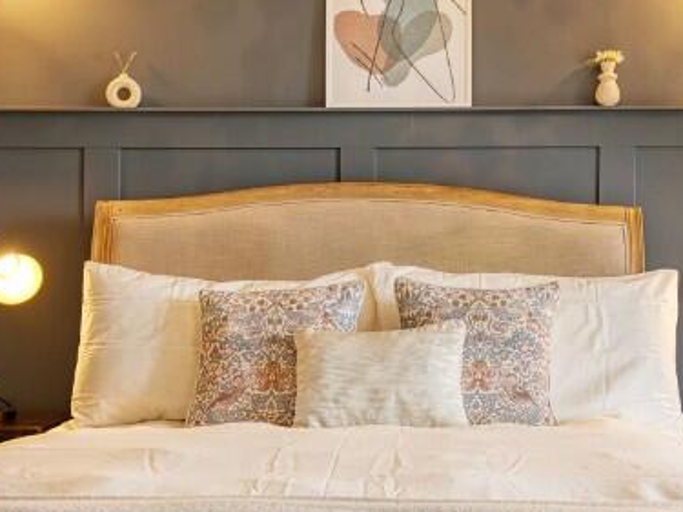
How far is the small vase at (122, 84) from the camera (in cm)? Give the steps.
Endpoints: (123, 55), (123, 110)
True size: about 16.5 cm
Size in the image = 110 - 55 = 55 px
Focal length: about 1240 px
Distance = focal length * true size / size in the image = 1240 * 16.5 / 55 = 372.0 cm
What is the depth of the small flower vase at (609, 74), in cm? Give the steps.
Endpoints: (608, 48), (604, 107)
True size: about 17.5 cm
Size in the image = sqrt((608 - 604)^2 + (107 - 48)^2) = 59 px
Distance = focal length * true size / size in the image = 1240 * 17.5 / 59 = 367.8 cm
